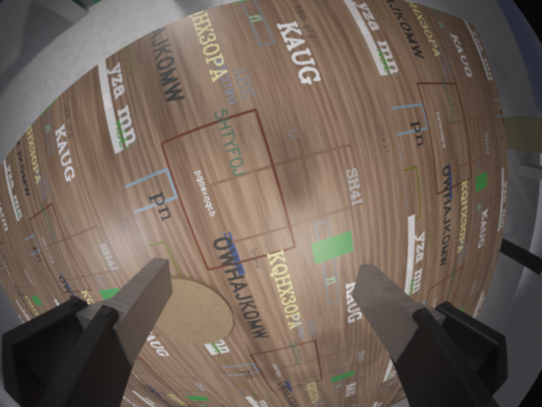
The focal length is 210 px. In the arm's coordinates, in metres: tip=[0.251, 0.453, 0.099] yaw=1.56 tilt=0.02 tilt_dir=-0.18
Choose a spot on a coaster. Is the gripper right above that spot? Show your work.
Coaster: at (195, 312)
Spot straight below the gripper: (261, 232)
Offset right in the image ≈ -0.059 m
Offset up in the image ≈ -0.089 m
Image right, in the arm's axes = (cos(yaw), sin(yaw)) = (cos(1.56), sin(1.56)) = (0.011, 1.000)
Image up, in the arm's axes = (-sin(yaw), cos(yaw)) = (-1.000, 0.011)
Move = offset right * image right + offset up * image up = -0.059 * (0.011, 1.000) + (-0.089) * (-1.000, 0.011) = (0.088, -0.060) m
Goal = tip + move = (0.251, 0.453) + (0.088, -0.060) = (0.339, 0.393) m
Distance to move = sqrt(0.088^2 + (-0.060)^2) = 0.107 m
Lined up (within 0.02 m)? 0.107 >= 0.02, so no
